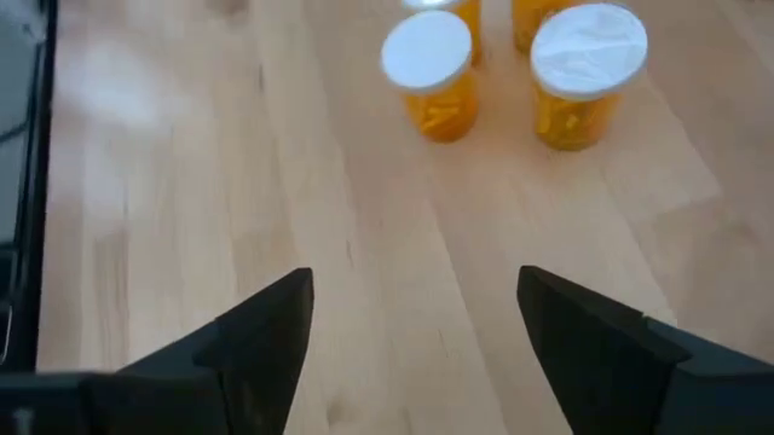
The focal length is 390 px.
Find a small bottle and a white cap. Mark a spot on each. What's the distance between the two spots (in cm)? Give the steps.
Small bottle: pixel (428, 46), depth ≈ 19.1 cm
White cap: pixel (589, 44), depth ≈ 17.0 cm
Difference across the image ≈ 6.8 cm
Depth difference = 19.1 - 17.0 = 2.1 cm
Straight-line distance = √(difference across the image² + depth difference²) = √(6.8² + 2.1²) = 7.1 cm
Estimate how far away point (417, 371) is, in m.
0.210
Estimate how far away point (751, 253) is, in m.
0.180
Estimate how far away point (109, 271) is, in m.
0.296
